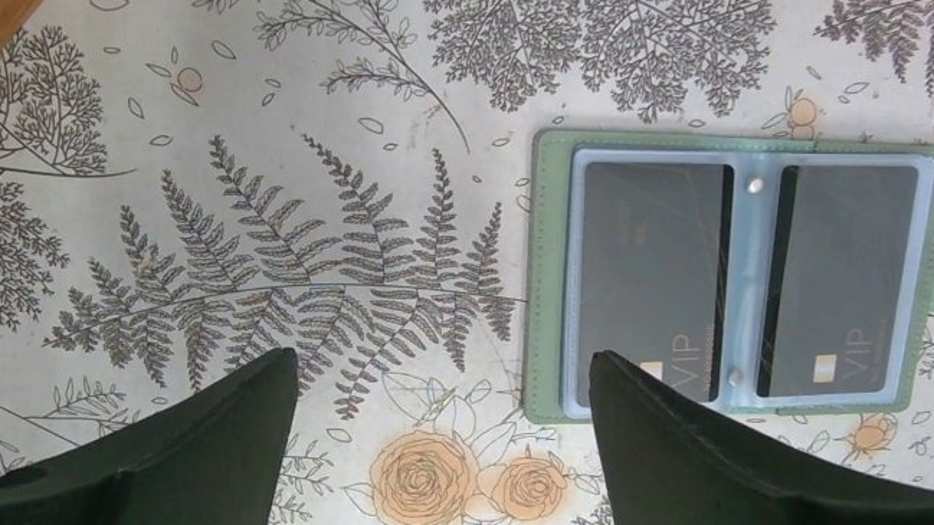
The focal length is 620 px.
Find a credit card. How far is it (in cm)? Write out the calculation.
Position in the image: (655, 210)
Edges: (580, 281), (725, 289)
Span in pixels = sqrt((725 - 580)^2 + (289 - 281)^2) = 145 px
Actual span ≈ 5.3 cm
Depth = focal length * actual span / span in pixels = 620 * 5.3 / 145 = 22.7 cm
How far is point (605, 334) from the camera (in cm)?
21.7
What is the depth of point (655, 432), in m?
0.104
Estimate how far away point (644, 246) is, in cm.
21.3
